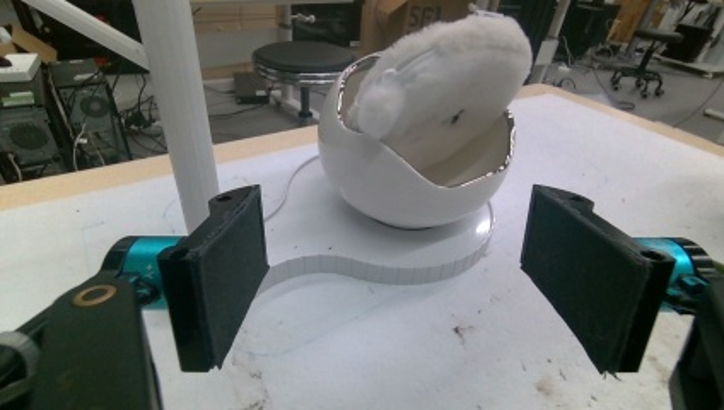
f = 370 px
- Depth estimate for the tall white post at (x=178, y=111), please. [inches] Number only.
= 6.3
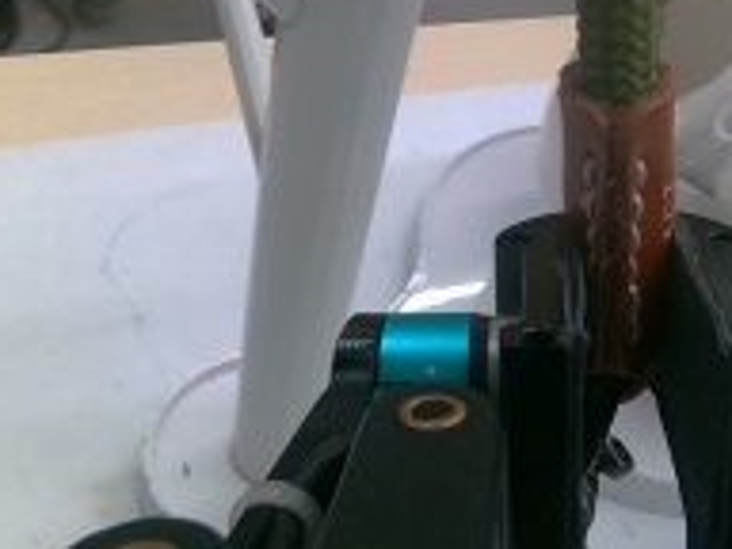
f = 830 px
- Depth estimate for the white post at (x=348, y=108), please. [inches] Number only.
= 5.1
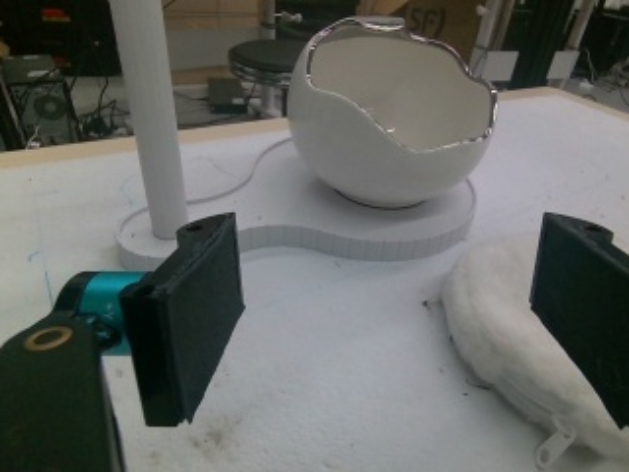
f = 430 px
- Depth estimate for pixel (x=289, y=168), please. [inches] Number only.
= 13.0
